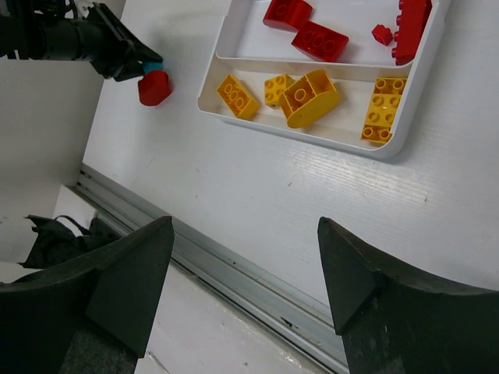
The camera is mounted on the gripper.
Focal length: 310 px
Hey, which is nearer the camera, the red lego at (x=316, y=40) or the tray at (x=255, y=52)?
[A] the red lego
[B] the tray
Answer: [A] the red lego
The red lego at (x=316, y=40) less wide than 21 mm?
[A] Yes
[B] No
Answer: [B] No
